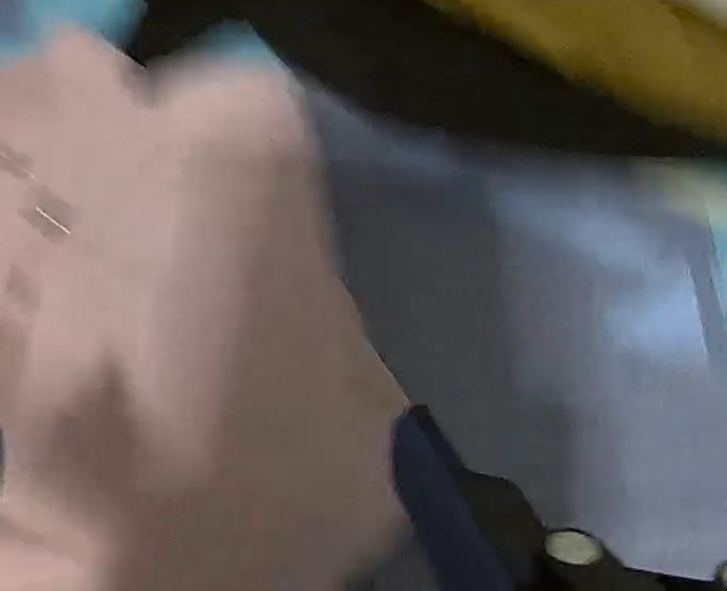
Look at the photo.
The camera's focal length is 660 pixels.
The spot at column 570, row 175 is farther from the camera than the spot at column 581, row 478 by 5.3 centimetres.
For the spot at column 488, row 392 versus the spot at column 372, row 34, the deeper object is the spot at column 372, row 34.
The range from the camera to the spot at column 423, row 196 is 25.5 centimetres.
The distance between the lens and the spot at column 543, row 26 is 22.4 centimetres.
Along the camera's viewing axis, the spot at column 503, row 342 is 22.0 centimetres out.
The distance from the spot at column 581, row 478 to the spot at column 543, row 26 is 15.5 centimetres.
The segment joining the spot at column 423, row 196 and the spot at column 372, row 34 has a length of 7.1 centimetres.
A string stretched from the spot at column 488, row 392 to the spot at column 503, row 342 would measure 1.8 centimetres.
